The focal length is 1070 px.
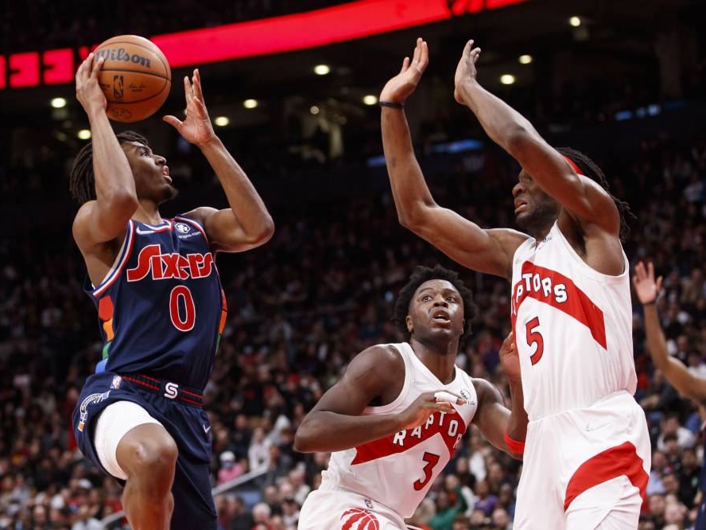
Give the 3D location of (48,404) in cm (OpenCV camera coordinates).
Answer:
(-571, 262, 1998)

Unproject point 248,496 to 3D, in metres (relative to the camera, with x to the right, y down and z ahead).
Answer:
(-1.36, 3.01, 13.86)

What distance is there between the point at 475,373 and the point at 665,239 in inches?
185

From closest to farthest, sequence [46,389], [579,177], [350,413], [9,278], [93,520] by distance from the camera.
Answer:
[579,177]
[350,413]
[93,520]
[46,389]
[9,278]

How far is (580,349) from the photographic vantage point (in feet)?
14.0

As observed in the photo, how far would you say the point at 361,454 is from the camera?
5254mm

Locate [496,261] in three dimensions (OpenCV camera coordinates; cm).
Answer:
(66, -2, 487)

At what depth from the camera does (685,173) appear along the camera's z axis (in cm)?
1870

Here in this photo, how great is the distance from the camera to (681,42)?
2283 centimetres

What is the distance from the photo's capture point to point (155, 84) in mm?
5399

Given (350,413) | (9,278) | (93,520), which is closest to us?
(350,413)

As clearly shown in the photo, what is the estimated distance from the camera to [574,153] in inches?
191

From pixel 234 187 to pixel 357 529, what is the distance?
1.81 meters

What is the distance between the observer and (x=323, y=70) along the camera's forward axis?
24.8 m

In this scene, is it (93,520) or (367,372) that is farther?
(93,520)

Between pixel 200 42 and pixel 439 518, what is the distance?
14552mm

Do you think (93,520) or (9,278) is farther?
(9,278)

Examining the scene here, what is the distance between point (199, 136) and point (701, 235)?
12.2m

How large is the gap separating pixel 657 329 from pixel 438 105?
20547mm

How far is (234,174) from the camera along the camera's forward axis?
5.44 m

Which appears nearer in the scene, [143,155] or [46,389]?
[143,155]

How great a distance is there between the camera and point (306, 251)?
927 inches

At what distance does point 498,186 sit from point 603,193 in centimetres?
1719
